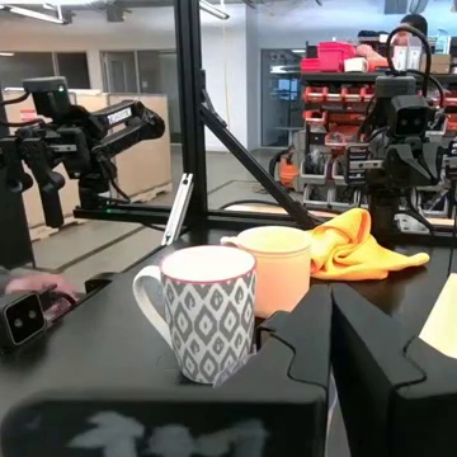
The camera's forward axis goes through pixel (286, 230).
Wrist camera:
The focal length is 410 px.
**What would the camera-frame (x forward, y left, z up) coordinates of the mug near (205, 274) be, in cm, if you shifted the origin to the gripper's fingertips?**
23.1, 7.8, -1.8

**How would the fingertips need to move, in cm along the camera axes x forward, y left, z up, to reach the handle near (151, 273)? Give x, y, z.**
25.8, 13.1, -1.9

